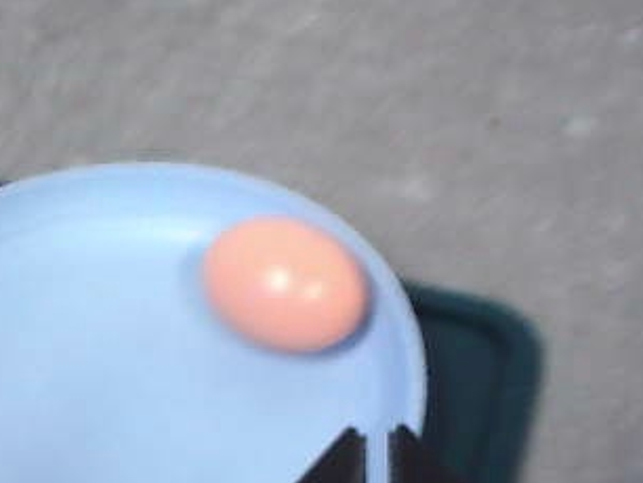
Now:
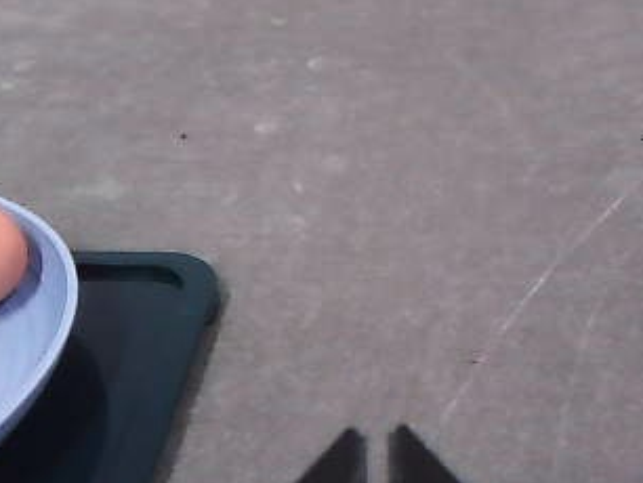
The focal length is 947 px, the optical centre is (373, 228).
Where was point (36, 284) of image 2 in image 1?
[368, 329]
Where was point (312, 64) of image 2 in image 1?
[630, 38]
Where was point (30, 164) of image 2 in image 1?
[339, 138]
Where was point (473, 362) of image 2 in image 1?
out of view
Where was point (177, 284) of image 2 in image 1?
[495, 343]
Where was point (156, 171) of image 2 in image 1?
[466, 170]
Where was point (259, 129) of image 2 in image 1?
[575, 127]
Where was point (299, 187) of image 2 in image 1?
[620, 223]
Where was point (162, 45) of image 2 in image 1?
out of view
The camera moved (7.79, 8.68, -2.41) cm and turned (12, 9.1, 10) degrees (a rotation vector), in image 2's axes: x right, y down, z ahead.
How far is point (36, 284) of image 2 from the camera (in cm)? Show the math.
Same point in image 1: (368, 329)
Lens distortion: small
With the camera's turn undone = (368, 329) rotated by (-12, -9.1, -10) degrees = (250, 552)
Shift in y = 552 - 284 = 268 px
Pixels from centre = 552 - 228 = 324 px
Depth = (focal length * move down - pixels from centre * move ahead) / shift = (947 * 8.68 - 324 * (-2.41)) / 268 = (8219.96 - (-780.84)) / 268 = 9000.8 / 268 = 33.6 cm
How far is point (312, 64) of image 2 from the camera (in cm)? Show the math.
Same point in image 1: (630, 38)
Lens distortion: small
With the camera's turn undone = (630, 38) rotated by (-12, -9.1, -10) degrees = (452, 214)
Shift in y = 214 - 64 = 150 px
Pixels from centre = 214 - 228 = -14 px
Depth = (focal length * move down - pixels from centre * move ahead) / shift = (947 * 8.68 - (-14) * (-2.41)) / 150 = (8219.96 - 33.74) / 150 = 8186.22 / 150 = 54.6 cm
